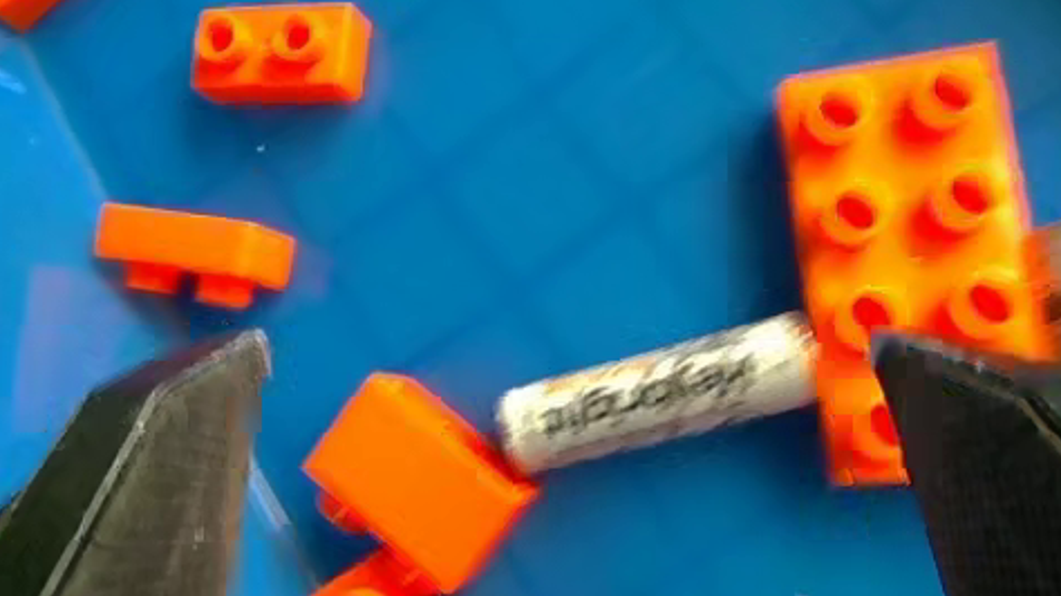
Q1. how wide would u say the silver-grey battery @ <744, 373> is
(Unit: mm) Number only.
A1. 13

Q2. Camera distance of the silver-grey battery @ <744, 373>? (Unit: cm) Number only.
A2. 12

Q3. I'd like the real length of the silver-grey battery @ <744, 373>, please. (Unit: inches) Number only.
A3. 2

